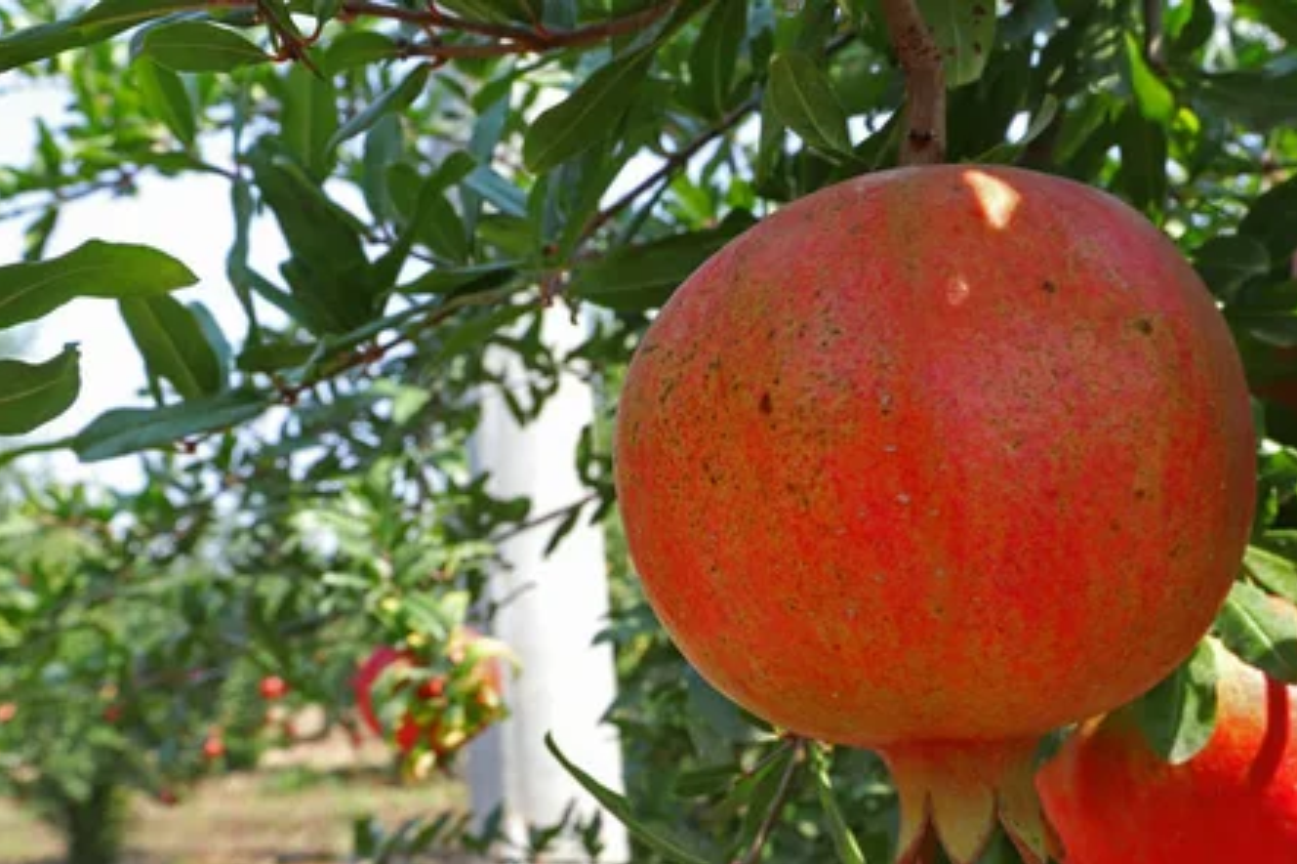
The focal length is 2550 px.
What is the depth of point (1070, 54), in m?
0.553
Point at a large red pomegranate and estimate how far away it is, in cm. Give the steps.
Pixel: (938, 473)
Edge pixels: (903, 859), (1008, 168)
Size in pixels = √((1008 − 903)² + (859 − 168)²) = 699 px
Actual size ≈ 10.4 cm
Depth = focal length × actual size / size in pixels = 2550 × 10.4 / 699 = 37.9 cm
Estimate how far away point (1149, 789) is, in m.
0.505
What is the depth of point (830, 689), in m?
0.384
